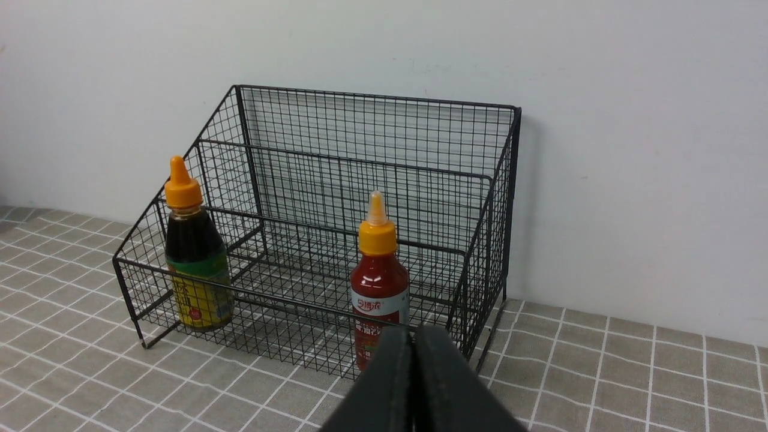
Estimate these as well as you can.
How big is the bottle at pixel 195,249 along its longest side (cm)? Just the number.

18.1

